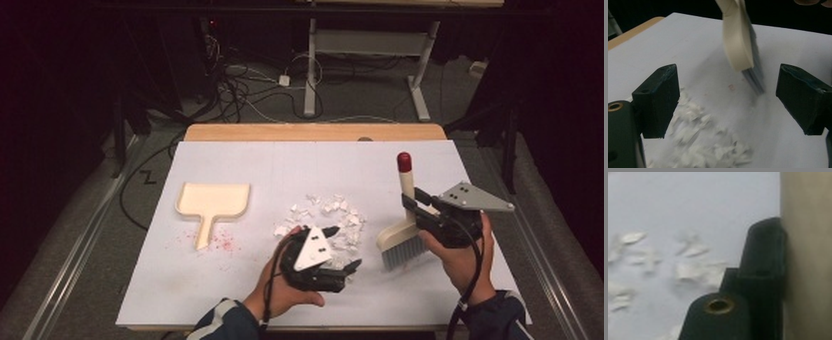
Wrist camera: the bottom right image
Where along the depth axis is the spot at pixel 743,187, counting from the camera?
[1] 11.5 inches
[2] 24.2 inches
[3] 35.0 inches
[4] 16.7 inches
4
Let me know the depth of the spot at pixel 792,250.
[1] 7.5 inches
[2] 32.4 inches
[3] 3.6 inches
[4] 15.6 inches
3
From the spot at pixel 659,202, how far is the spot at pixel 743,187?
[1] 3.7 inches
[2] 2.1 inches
1
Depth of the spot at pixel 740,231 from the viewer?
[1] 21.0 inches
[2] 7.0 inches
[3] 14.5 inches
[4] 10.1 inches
3
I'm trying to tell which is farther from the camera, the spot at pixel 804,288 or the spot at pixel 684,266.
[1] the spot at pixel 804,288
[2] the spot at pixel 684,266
2
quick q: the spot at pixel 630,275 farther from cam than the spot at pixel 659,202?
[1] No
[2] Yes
1
